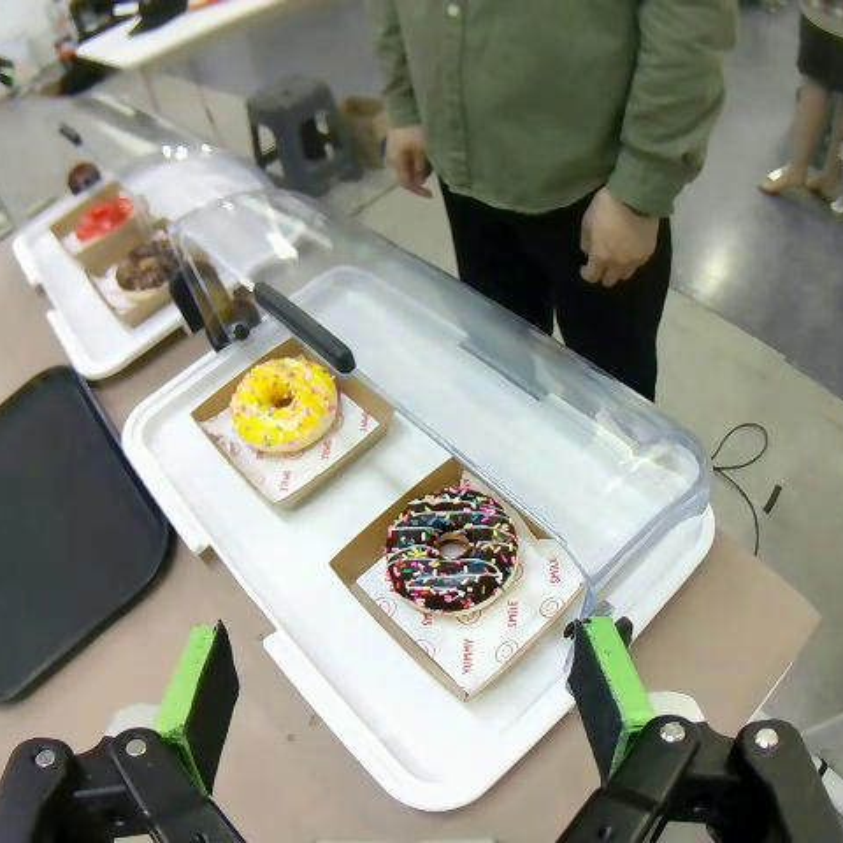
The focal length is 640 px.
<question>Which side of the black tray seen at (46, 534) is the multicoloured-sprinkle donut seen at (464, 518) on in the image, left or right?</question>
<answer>right</answer>
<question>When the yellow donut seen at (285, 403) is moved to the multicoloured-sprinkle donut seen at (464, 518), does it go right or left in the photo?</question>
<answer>right</answer>
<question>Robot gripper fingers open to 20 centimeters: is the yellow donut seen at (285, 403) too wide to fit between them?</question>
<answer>nope</answer>
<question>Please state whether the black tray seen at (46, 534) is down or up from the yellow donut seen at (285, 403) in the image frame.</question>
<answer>down</answer>
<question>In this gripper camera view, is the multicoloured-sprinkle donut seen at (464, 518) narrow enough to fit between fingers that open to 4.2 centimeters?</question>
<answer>nope</answer>
